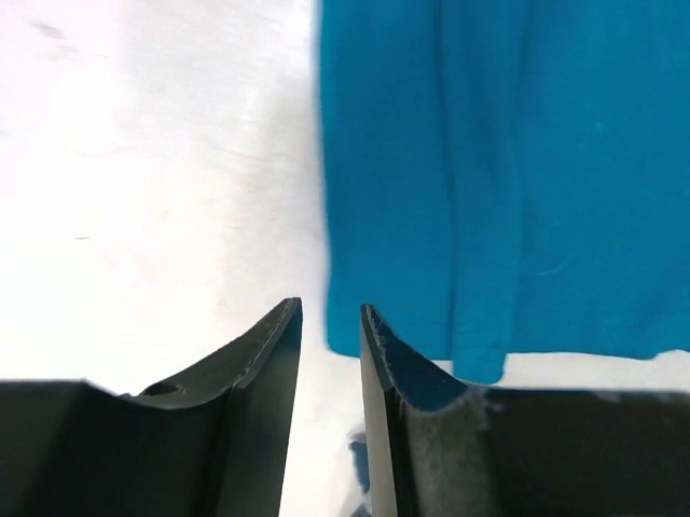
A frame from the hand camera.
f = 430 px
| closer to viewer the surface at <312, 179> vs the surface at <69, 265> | the surface at <312, 179> |
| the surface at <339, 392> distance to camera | 0.255m |
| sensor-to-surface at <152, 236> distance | 0.213m |
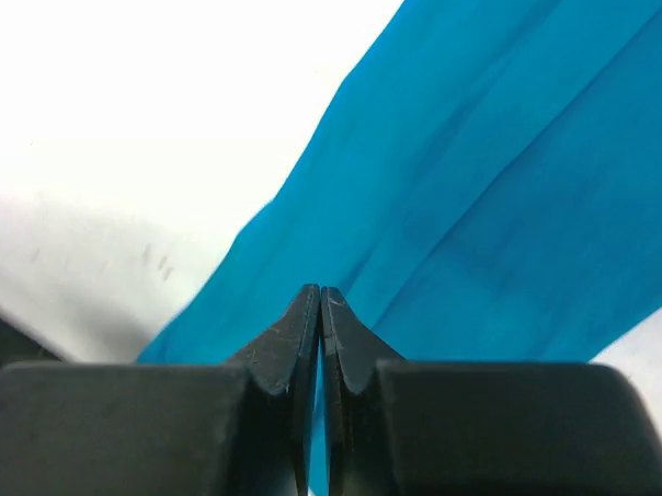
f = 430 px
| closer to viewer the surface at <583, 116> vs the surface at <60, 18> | the surface at <583, 116> |
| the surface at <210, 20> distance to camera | 0.213m |
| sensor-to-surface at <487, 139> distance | 0.200m |
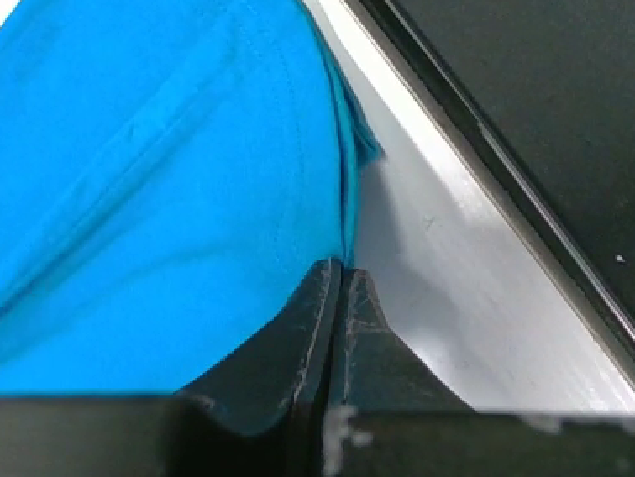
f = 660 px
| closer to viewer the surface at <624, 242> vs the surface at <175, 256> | the surface at <624, 242> |
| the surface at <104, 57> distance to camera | 0.231m |
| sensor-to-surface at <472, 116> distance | 0.172m |
